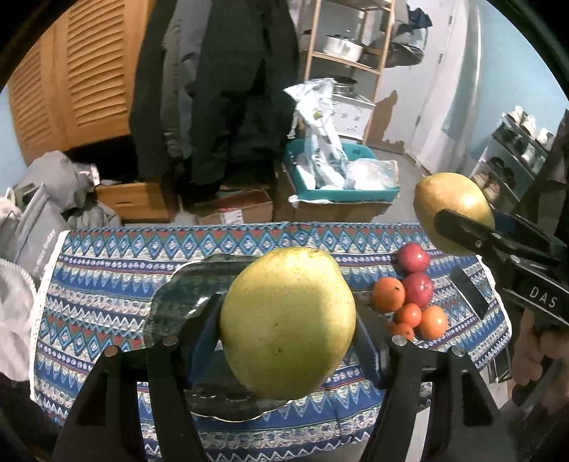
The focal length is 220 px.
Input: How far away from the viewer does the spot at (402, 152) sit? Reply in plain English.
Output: About 1732 millimetres from the camera.
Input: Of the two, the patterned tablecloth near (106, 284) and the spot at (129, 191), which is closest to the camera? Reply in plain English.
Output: The closer one is the patterned tablecloth near (106, 284).
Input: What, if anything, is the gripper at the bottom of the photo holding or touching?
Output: The gripper is holding a large, round, yellowish object that resembles a fruit.
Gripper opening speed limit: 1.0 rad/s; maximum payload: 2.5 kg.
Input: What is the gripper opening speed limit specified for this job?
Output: 1.0 rad/s
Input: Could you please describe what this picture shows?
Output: A gripper holds a round yellow object over a table with a blue patterned cloth, a dark plate and several red and orange fruits, while a second gripper at the right holds a similar object and clothes, boxes and shelves stand behind.
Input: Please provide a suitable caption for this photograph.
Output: A gripper holds a round yellow object above a table in a cluttered room.
